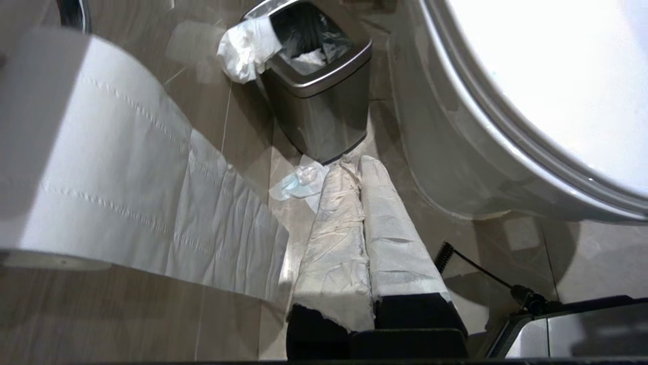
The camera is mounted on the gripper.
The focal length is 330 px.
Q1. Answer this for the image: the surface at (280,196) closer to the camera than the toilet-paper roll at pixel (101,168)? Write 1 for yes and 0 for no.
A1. 0

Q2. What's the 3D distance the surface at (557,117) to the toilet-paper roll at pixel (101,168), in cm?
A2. Straight line: 35.8 cm.

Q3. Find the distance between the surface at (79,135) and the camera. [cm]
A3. I'd say 13.7 cm.

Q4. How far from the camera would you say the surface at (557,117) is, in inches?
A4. Around 12.0 in.

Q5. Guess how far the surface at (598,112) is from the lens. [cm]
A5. Looks like 30.3 cm.

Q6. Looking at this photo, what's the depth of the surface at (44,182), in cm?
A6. Looks like 12.5 cm.

